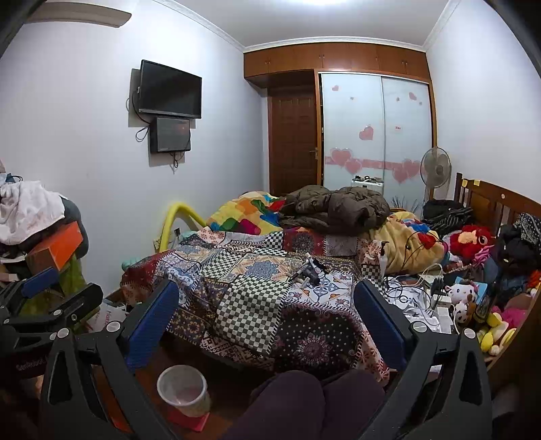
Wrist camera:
From where the picture was taken, point column 248, row 121 is about 8.9 feet away.
In this photo, of point column 393, row 121 and point column 260, row 184, the one closer to the camera is point column 393, row 121.
The range from the camera to point column 158, row 174 is 4.8 feet.
The estimated depth of point column 213, row 176 from the camera is 7.1 feet.
Point column 242, row 206 sits 4.3 feet from the camera.
A string stretched from point column 158, row 174 to point column 213, row 176 would measure 2.5 feet.
